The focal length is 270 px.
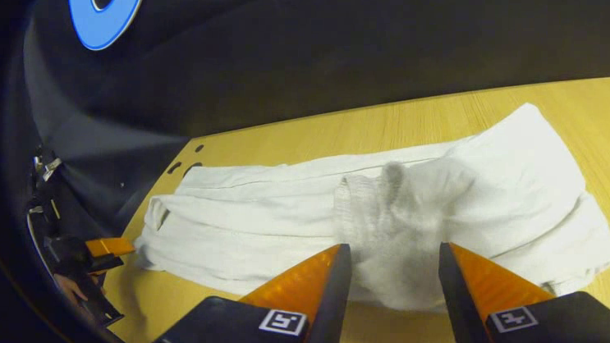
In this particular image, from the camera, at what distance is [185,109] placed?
562 millimetres

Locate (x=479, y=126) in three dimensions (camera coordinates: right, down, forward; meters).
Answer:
(0.240, -0.068, 0.302)

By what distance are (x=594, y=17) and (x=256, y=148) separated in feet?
2.121

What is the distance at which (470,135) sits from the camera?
296mm

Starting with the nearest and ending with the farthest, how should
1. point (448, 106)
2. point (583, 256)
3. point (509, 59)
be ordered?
point (583, 256) < point (509, 59) < point (448, 106)

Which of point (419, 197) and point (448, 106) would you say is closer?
point (419, 197)

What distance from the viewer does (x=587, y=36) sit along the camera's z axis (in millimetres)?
158

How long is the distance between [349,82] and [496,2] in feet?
0.826

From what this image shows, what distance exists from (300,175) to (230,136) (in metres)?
0.299

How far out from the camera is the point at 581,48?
182mm

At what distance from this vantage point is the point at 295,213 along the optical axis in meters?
0.330

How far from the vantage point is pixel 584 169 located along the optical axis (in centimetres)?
17.3

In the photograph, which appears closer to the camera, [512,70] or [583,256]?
[583,256]

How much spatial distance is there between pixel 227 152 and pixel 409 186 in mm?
423

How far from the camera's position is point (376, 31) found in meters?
0.282

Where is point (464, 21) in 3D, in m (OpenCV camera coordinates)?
(0.185, -0.213, 0.231)

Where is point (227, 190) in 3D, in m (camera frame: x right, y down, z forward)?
(-0.137, 0.040, 0.446)

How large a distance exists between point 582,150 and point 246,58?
508 millimetres

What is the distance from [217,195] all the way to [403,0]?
0.437 m

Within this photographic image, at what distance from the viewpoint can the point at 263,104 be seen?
47.3 cm

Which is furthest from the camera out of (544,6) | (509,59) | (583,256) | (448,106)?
(448,106)

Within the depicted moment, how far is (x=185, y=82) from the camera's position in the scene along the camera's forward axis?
0.472 metres
